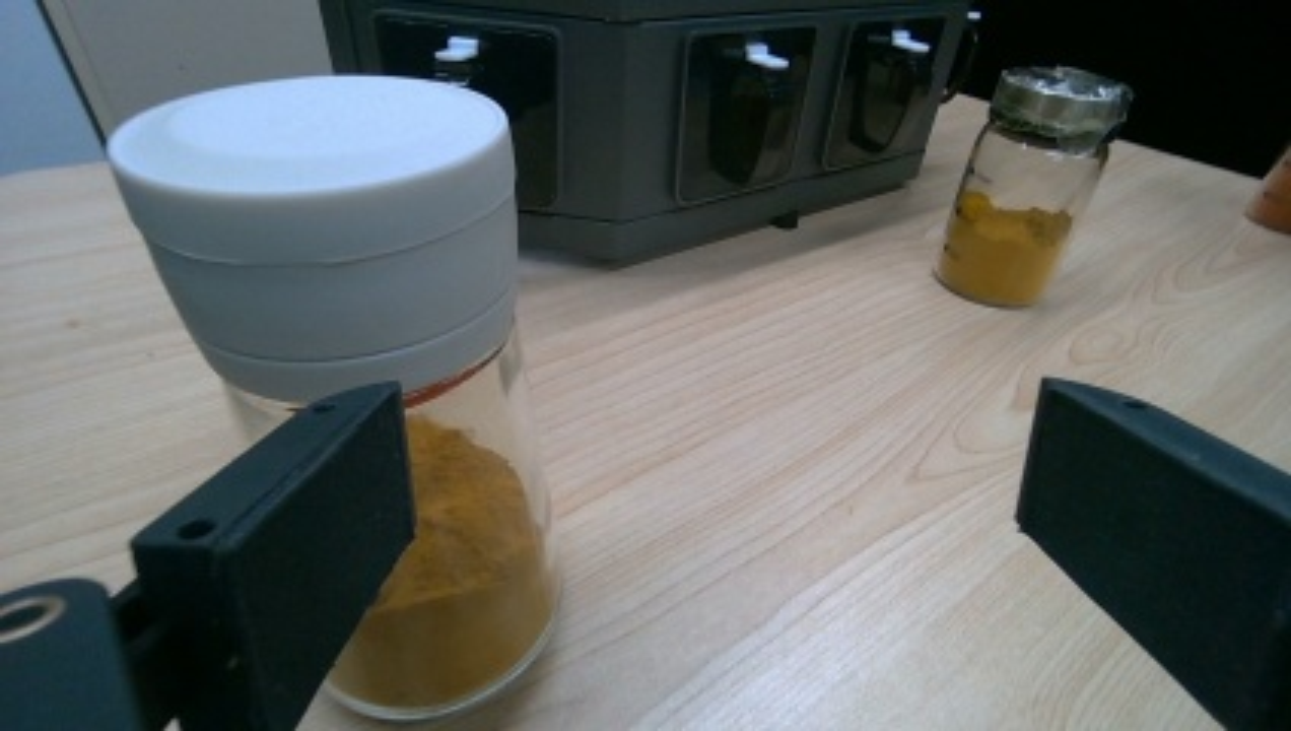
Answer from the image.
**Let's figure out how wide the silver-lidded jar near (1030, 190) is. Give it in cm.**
5.7 centimetres

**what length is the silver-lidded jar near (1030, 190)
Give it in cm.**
11.4 centimetres

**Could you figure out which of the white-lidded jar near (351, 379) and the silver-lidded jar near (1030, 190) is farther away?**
the silver-lidded jar

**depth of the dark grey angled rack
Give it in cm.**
32.0 centimetres

